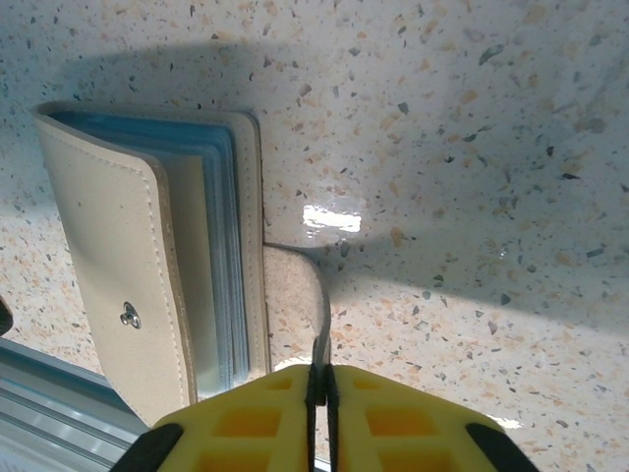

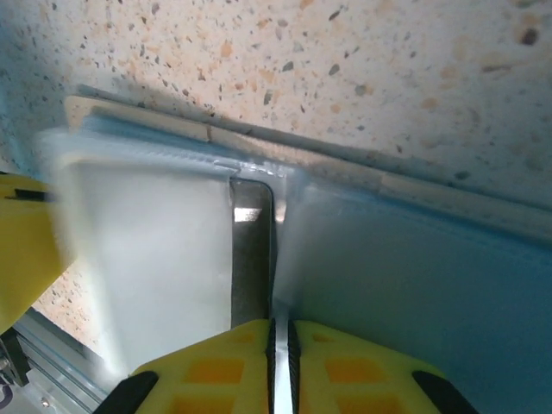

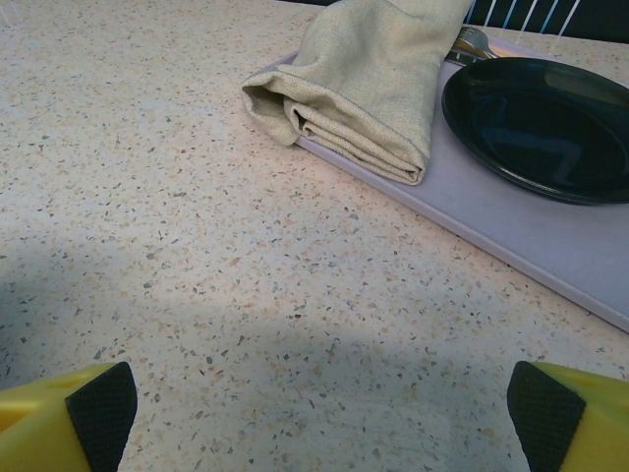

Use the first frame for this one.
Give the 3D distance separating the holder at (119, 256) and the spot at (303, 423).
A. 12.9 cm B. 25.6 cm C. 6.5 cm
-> C
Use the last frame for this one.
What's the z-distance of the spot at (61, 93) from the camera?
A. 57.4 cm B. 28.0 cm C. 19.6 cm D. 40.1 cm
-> B
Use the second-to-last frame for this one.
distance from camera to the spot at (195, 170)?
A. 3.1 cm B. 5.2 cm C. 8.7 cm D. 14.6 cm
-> C
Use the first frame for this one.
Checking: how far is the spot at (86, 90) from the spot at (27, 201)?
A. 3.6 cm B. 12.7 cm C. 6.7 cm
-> C
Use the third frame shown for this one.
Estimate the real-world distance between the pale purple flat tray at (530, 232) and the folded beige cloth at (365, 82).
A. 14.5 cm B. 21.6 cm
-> A
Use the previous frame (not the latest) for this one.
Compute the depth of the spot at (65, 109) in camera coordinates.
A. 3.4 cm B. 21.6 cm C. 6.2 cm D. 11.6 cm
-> D
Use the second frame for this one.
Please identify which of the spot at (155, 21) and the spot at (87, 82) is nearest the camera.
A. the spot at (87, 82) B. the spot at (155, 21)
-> B
